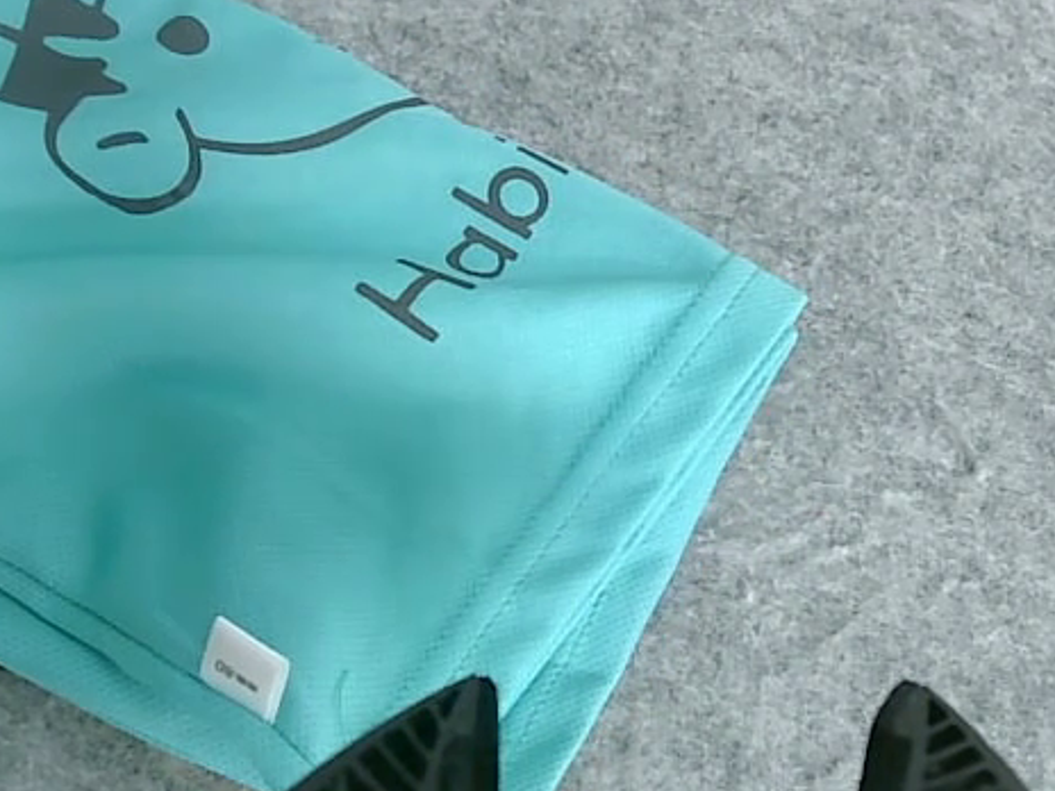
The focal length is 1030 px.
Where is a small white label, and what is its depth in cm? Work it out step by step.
Position in the image: (246, 669)
Opposite edges: (208, 645), (282, 694)
Apparent size = √((282 − 208)² + (694 − 645)²) = 89 px
Actual size ≈ 1.6 cm
Distance from the camera = focal length × actual size ÷ apparent size = 1030 × 1.6 ÷ 89 = 18.5 cm
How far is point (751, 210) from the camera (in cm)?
24.8
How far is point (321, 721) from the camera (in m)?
0.185
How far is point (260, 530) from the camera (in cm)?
19.0
